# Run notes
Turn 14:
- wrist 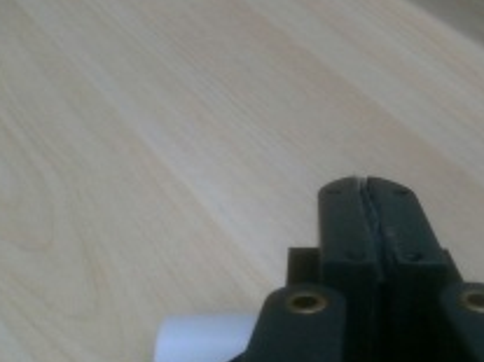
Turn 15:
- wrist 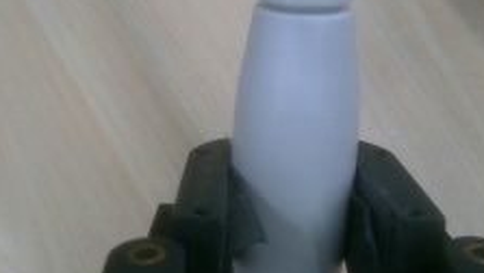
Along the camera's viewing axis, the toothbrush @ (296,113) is 83 mm out.
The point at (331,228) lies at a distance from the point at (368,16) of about 127 mm.
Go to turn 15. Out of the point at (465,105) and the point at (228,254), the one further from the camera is the point at (465,105).
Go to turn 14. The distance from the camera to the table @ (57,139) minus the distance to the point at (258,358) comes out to 141 mm.
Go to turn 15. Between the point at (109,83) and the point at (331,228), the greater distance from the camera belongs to the point at (109,83).
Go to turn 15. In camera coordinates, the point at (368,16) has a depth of 191 mm.
